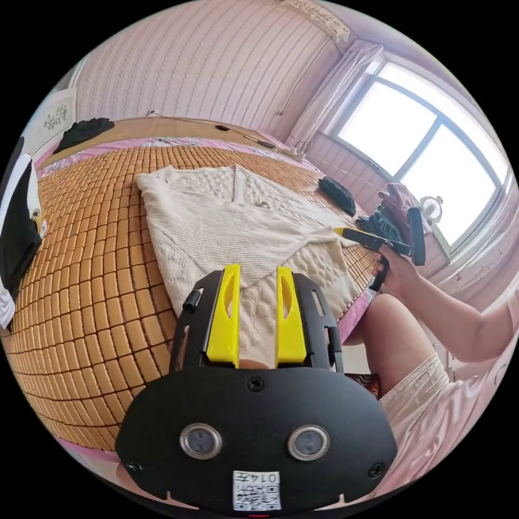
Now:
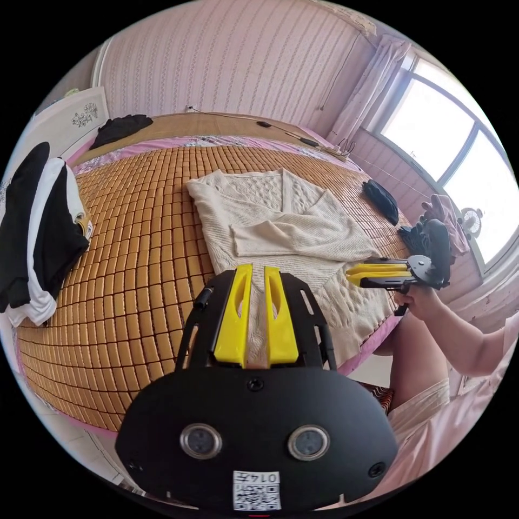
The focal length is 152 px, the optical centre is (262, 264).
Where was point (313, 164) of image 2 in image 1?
[268, 162]
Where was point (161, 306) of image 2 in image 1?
[102, 300]
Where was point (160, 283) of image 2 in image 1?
[101, 275]
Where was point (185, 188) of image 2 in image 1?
[134, 183]
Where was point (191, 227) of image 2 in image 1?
[136, 218]
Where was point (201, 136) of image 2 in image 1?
[158, 137]
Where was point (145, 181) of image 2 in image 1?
[98, 179]
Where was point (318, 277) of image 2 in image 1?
[272, 260]
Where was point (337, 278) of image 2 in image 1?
[294, 261]
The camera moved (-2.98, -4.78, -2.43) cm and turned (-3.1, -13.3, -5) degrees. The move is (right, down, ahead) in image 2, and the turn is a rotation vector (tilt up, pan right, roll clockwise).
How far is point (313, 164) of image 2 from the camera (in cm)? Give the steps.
In image 1: (268, 162)
Lens distortion: too large to triangulate
Depth ~ 74.5 cm
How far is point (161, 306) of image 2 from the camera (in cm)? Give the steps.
In image 1: (102, 300)
Lens distortion: too large to triangulate
Depth ~ 22.6 cm
